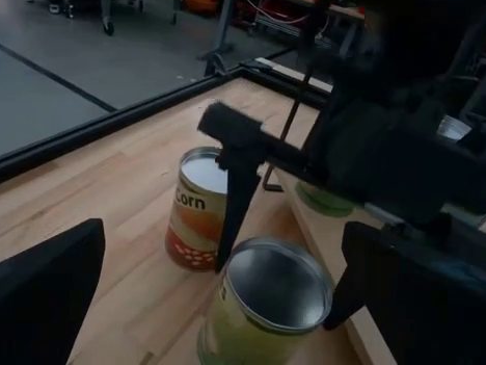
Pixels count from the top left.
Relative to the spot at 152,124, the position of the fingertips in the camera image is lower.
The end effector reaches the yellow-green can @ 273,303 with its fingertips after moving 3 cm to the right, 8 cm down and 6 cm forward.
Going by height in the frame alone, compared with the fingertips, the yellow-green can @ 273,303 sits lower.
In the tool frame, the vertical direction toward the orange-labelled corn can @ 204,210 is down.
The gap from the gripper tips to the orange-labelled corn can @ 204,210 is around 17 cm.
